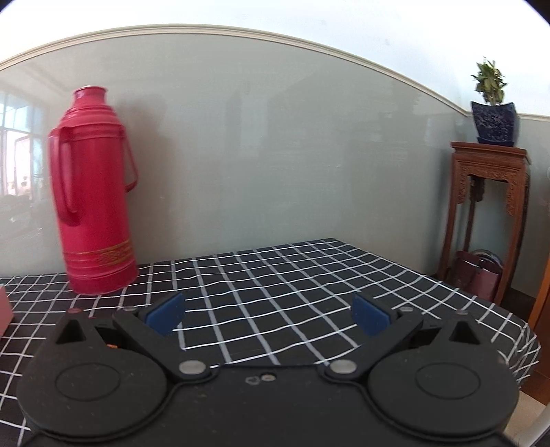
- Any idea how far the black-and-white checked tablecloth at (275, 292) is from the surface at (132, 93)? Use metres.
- That's roughly 0.495 m.
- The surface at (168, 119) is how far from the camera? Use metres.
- Close to 0.476 m.
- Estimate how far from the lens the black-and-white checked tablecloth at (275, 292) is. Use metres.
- Depth: 0.396 m.
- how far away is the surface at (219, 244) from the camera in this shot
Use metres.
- Around 0.579 m.
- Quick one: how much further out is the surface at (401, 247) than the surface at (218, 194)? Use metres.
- By about 0.283 m.
